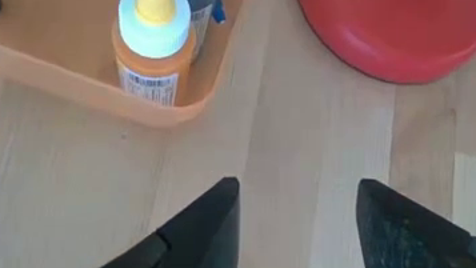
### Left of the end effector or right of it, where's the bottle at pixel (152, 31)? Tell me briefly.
From the hand's current position, the bottle at pixel (152, 31) is to the left.

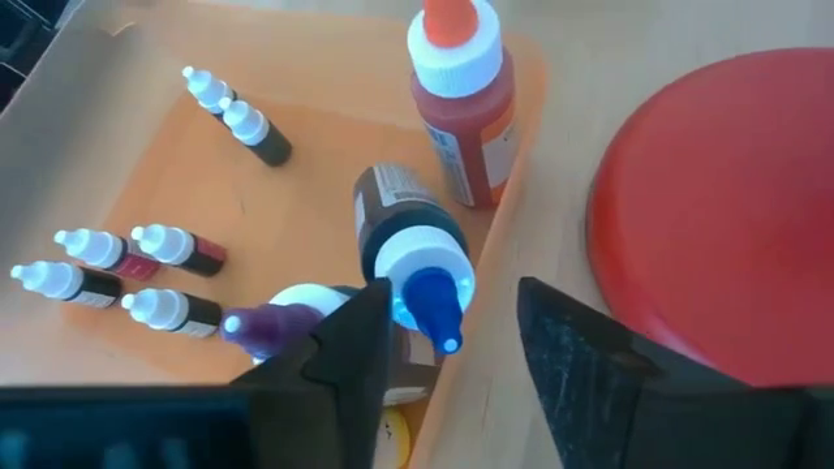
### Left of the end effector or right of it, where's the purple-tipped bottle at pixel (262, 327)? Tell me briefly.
From the hand's current position, the purple-tipped bottle at pixel (262, 327) is to the left.

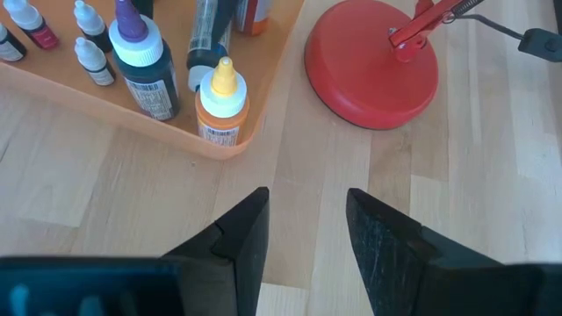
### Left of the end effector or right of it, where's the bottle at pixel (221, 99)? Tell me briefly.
From the hand's current position, the bottle at pixel (221, 99) is to the left.

